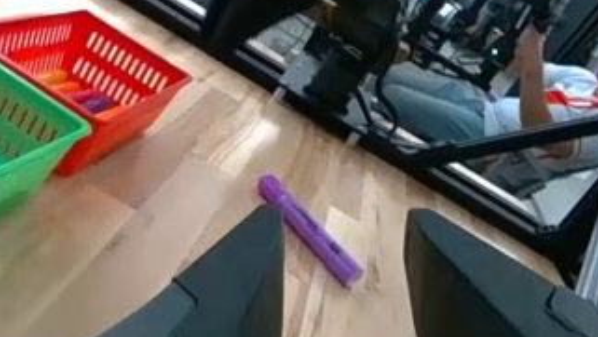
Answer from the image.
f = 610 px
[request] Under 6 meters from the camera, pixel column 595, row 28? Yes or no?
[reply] Yes.
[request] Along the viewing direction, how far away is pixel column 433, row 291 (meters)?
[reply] 0.091 meters.
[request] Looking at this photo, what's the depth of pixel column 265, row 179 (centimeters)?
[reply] 52.2 centimeters.
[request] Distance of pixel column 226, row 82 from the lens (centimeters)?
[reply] 70.4 centimeters.
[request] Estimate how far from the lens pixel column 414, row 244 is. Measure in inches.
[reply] 3.9 inches.
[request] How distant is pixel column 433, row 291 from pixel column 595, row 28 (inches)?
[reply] 168.5 inches.
